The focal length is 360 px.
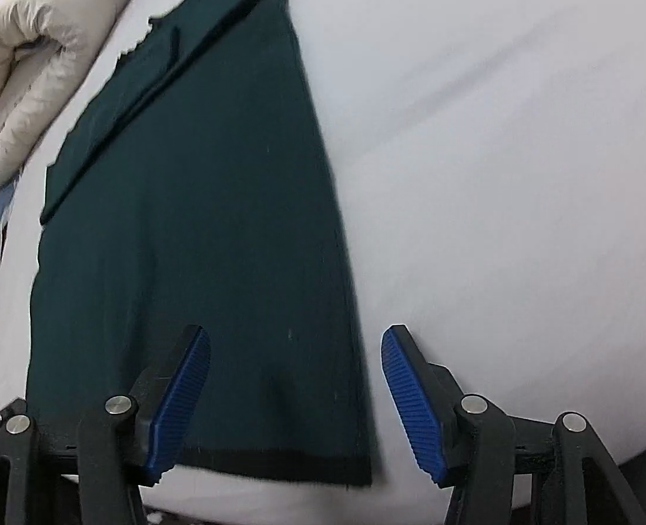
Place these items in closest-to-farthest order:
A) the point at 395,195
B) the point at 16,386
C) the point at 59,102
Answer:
the point at 395,195 < the point at 16,386 < the point at 59,102

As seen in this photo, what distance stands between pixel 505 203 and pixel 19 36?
111.4cm

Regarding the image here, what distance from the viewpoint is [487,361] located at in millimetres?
143

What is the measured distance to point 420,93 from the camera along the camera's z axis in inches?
7.28

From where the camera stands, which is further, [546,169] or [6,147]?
[6,147]

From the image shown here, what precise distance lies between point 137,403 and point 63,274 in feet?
1.35

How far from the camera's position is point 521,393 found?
13.2 centimetres

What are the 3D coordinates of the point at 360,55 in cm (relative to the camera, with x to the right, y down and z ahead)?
(2.6, -13.4, 21.4)

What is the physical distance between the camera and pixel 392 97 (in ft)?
0.64

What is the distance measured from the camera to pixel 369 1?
22.3 cm

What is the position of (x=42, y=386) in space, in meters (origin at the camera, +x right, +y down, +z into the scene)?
(-0.345, 0.159, 0.344)

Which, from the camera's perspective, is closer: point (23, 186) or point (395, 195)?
point (395, 195)

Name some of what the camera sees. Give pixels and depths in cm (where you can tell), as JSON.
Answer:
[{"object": "rolled cream duvet", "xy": [29, 62], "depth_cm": 69.4}, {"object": "sweater", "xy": [200, 228]}]

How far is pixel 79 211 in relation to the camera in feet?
1.33

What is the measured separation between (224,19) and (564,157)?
13.58 inches

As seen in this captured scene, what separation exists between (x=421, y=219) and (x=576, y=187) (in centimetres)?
8.0

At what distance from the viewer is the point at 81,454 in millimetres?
57

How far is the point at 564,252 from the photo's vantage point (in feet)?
0.45
